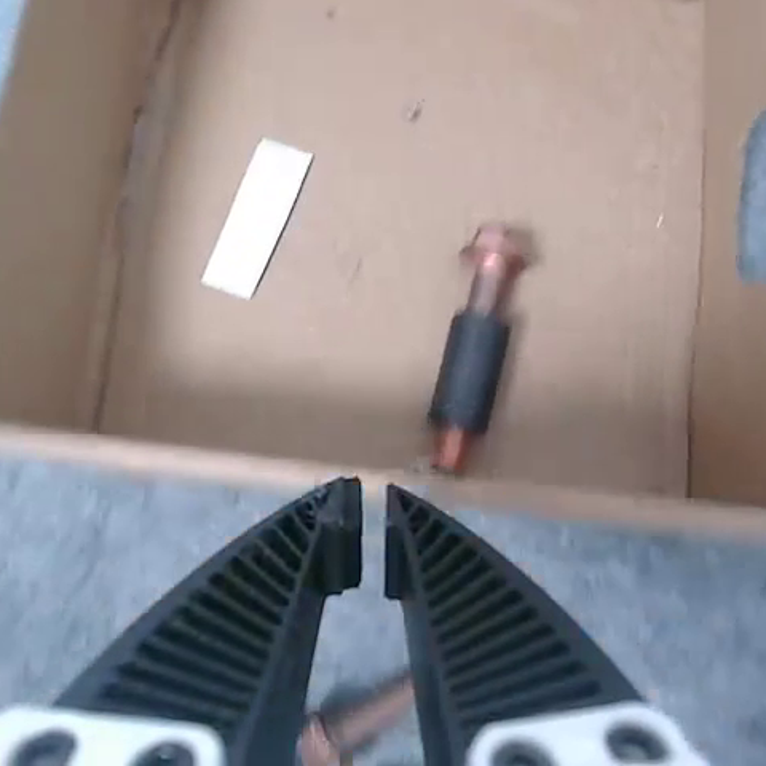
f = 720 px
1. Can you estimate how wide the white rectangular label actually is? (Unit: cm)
~1.8 centimeters
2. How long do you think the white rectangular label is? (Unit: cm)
~5.3 centimeters
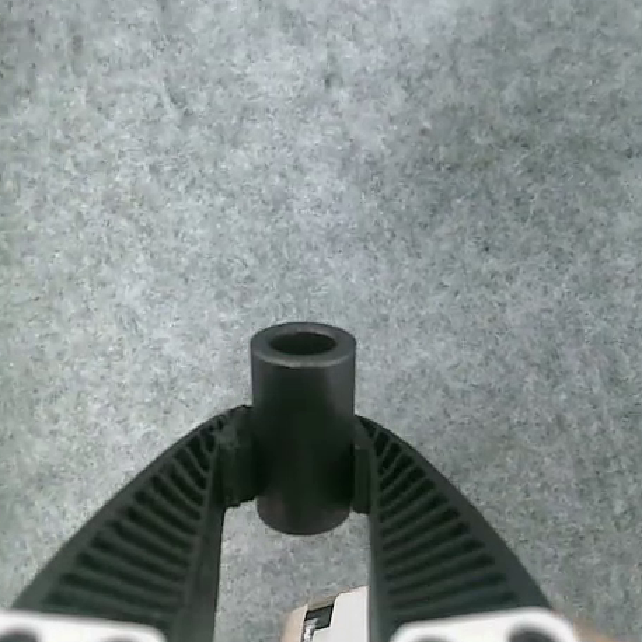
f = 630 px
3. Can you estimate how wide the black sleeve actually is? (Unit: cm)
~2.0 centimeters
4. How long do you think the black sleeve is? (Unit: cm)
~4.3 centimeters
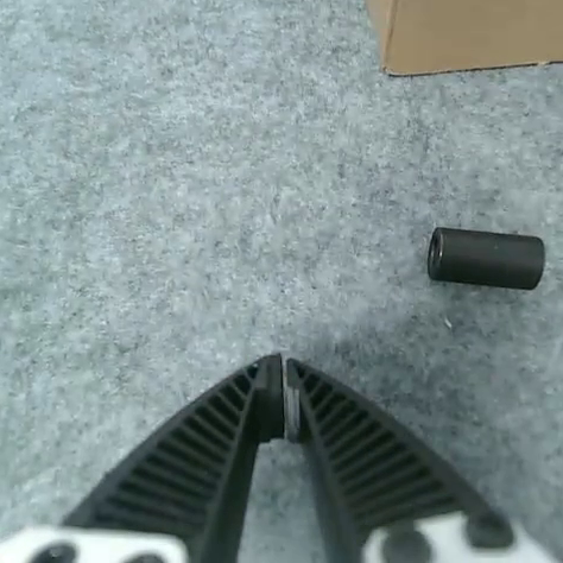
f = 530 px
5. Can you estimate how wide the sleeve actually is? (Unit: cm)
~1.8 centimeters
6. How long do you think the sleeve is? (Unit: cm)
~3.6 centimeters
